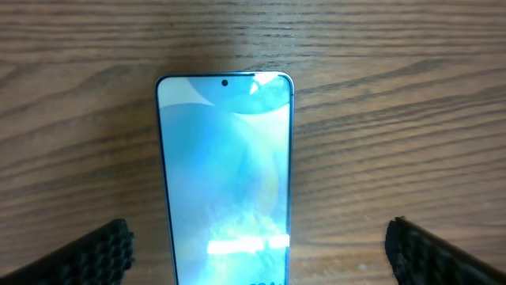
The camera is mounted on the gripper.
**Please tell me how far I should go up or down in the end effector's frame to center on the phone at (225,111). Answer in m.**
Roughly 0.026 m up.

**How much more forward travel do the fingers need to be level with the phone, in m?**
0.061 m or so.

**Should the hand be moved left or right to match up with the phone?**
Should be left.

